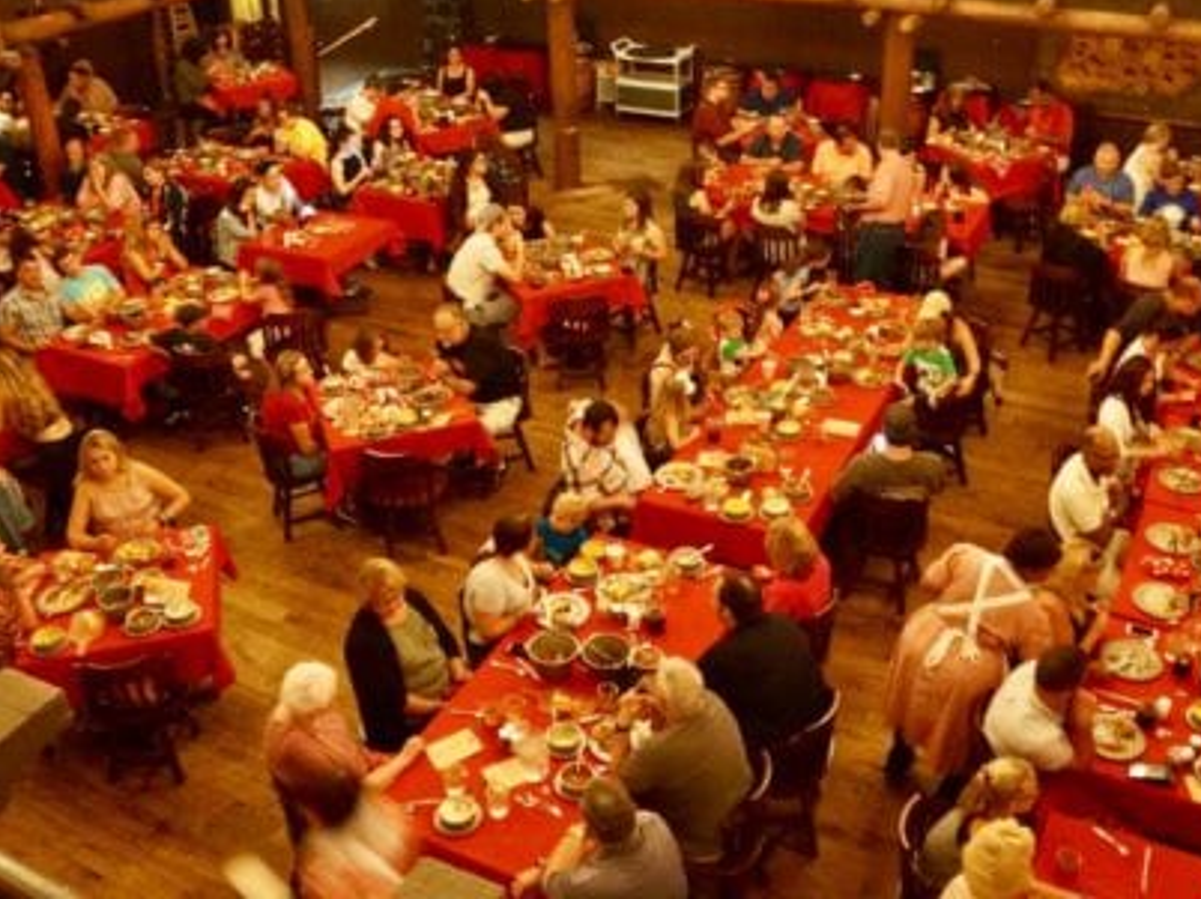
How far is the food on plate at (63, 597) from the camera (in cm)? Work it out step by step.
Edges: (34, 604), (92, 592)
Actual size ≈ 31.6 cm
Apparent size = √((92 − 34)² + (604 − 592)²) = 59 px
Focal length ≈ 1320 px
Depth = focal length × actual size / apparent size = 1320 × 31.6 / 59 = 707.0 cm
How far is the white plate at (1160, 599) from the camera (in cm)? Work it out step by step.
Edges: (1133, 588), (1186, 614)
Actual size ≈ 29.2 cm
Apparent size = √((1186 − 1133)² + (614 − 588)²) = 59 px
Depth = focal length × actual size / apparent size = 1320 × 29.2 / 59 = 653.3 cm
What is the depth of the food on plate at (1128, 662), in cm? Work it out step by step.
Edges: (1100, 662), (1165, 662)
Actual size ≈ 30.6 cm
Apparent size = 1165 − 1100 = 65 px
Depth = focal length × actual size / apparent size = 1320 × 30.6 / 65 = 621.4 cm
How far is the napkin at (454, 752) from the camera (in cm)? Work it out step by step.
Edges: (428, 761), (479, 738)
Actual size ≈ 24.9 cm
Apparent size = √((479 − 428)² + (761 − 738)²) = 56 px
Depth = focal length × actual size / apparent size = 1320 × 24.9 / 56 = 586.9 cm
